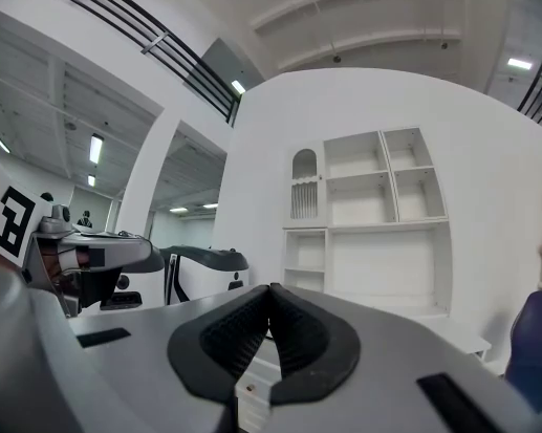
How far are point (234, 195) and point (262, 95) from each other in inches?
62.72

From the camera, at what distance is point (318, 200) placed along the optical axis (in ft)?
3.105

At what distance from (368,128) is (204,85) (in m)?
2.284

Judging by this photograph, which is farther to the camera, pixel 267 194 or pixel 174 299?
pixel 267 194

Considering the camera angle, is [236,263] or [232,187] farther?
[232,187]

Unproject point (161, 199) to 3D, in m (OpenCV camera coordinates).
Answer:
(-3.995, -0.570, 5.105)

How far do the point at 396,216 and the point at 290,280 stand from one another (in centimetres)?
76.4

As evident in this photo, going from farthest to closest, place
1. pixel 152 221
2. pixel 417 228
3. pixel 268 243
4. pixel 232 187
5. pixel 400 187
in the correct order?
pixel 152 221 → pixel 232 187 → pixel 268 243 → pixel 400 187 → pixel 417 228

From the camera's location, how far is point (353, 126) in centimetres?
115.7

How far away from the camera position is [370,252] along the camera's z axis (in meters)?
0.944

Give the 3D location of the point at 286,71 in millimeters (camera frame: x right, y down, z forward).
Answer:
(487, -4396, 3722)

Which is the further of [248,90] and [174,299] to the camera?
[248,90]

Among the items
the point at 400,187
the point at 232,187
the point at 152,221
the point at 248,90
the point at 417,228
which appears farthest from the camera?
the point at 152,221

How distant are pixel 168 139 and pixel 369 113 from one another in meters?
1.905

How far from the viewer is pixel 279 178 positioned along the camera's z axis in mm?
1426

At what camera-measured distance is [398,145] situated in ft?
2.940

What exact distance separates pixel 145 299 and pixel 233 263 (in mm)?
576

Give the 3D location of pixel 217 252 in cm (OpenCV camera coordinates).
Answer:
(-34.7, 23.5, 99.5)

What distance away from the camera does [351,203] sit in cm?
107.5

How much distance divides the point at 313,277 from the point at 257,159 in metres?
1.274

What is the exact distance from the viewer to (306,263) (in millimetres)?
1146

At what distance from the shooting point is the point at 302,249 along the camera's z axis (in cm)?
118.8

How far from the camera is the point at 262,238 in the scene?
1374mm
